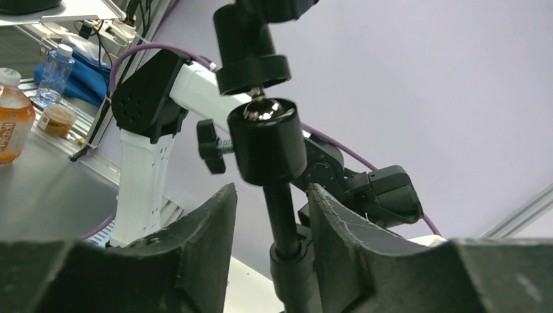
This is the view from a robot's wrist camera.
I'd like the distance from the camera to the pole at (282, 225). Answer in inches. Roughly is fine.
6in

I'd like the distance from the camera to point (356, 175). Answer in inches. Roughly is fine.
14in

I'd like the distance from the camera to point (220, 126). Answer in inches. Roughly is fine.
14in

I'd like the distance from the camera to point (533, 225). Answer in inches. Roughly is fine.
28in

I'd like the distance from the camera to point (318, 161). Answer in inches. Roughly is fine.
13in

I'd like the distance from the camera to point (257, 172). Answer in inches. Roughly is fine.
6in

